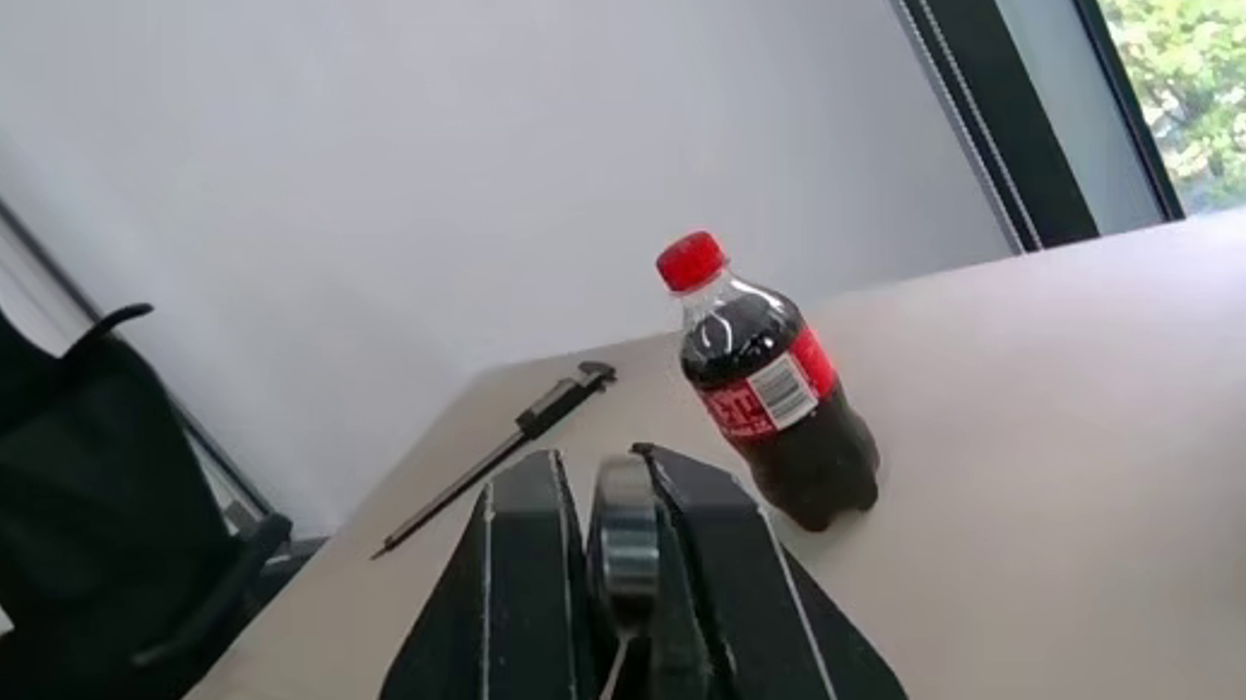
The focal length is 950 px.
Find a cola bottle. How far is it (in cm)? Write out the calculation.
Location: (758, 366)
Endpoints: (676, 241), (849, 508)
Apparent size = √((849 - 676)² + (508 - 241)²) = 318 px
Actual size ≈ 14.5 cm
Depth = focal length · actual size / apparent size = 950 · 14.5 / 318 = 43.3 cm
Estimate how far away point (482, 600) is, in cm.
7.1
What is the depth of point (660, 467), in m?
0.089
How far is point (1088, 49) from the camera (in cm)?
75.2
